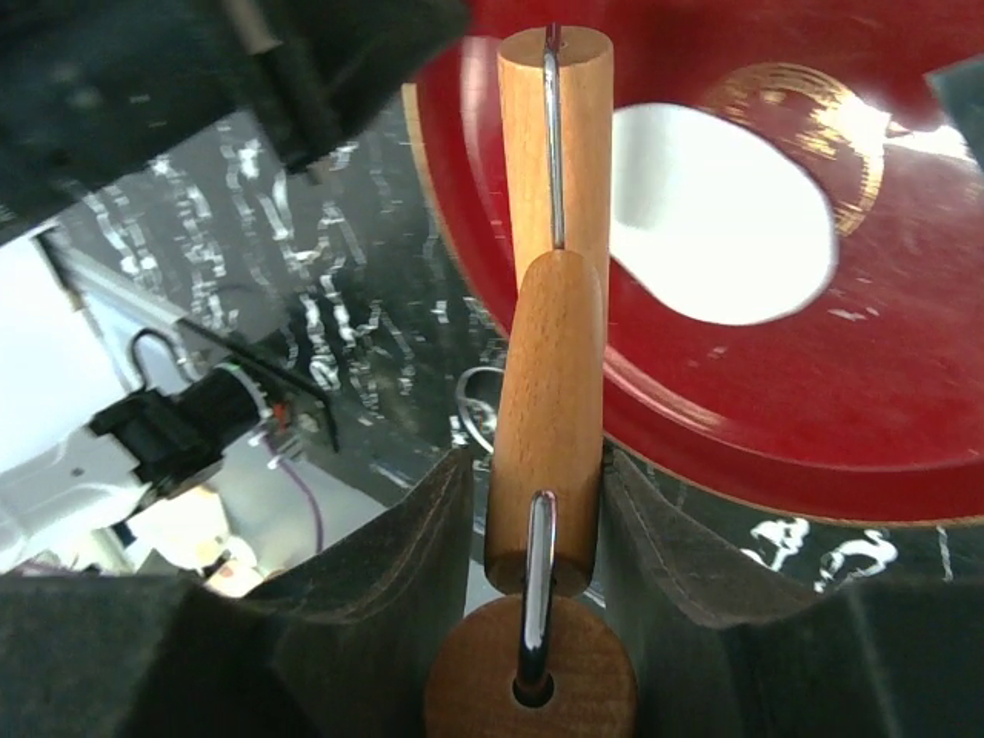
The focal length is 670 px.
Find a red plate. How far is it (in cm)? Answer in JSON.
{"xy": [890, 406], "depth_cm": 26.8}
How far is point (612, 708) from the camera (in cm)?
9.0
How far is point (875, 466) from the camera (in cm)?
28.8
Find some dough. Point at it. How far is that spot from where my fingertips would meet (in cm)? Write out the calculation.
Where the fingertips would meet: pixel (510, 455), depth: about 14.9 cm
Dough: pixel (723, 219), depth: about 25.9 cm
Forward = object depth - fingertip depth = 25.9 - 14.9 = 11.0 cm
Right of the fingertips: about 7.7 cm
Down from the fingertips: about -7.9 cm
Straight-line distance = sqrt(forward^2 + right^2 + down^2) = sqrt(11.0^2 + 7.7^2 + (-7.9)^2) = 15.6 cm
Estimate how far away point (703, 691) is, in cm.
5.3
